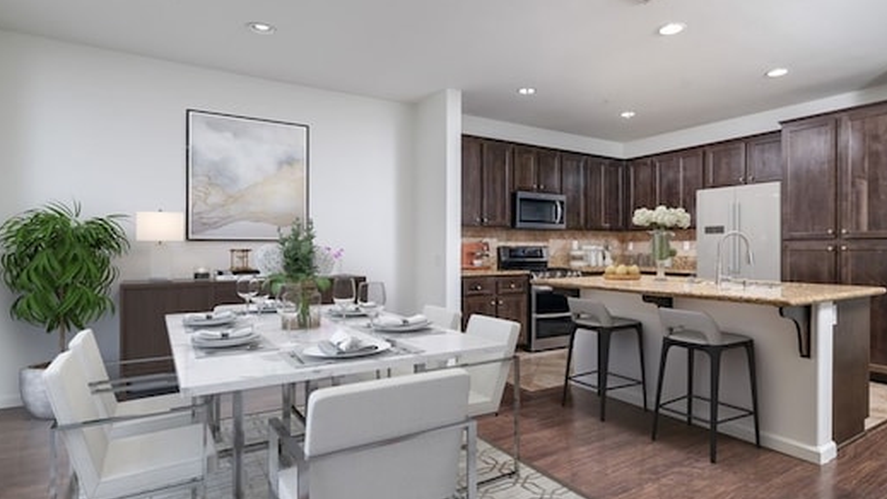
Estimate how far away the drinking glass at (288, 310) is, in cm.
241.6
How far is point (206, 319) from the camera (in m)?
2.506
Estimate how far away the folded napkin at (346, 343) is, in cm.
185.3
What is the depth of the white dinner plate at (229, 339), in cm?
198.8
